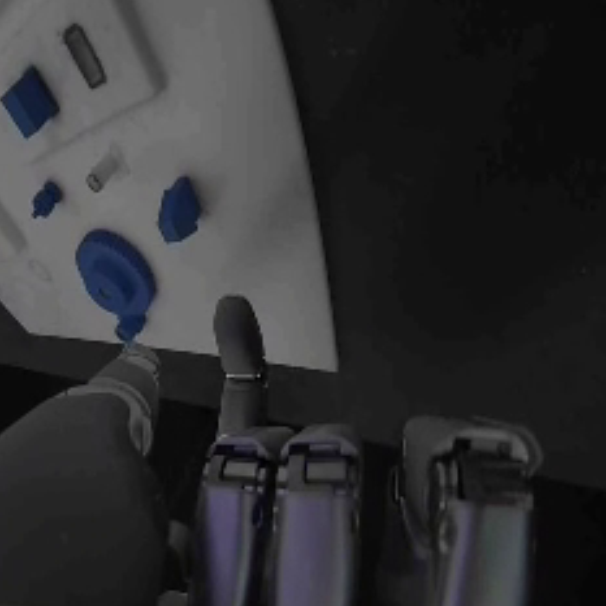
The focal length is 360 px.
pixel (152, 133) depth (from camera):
143 millimetres
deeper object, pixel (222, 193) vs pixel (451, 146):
pixel (222, 193)
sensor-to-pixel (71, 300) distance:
241 millimetres
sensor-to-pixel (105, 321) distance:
246 millimetres
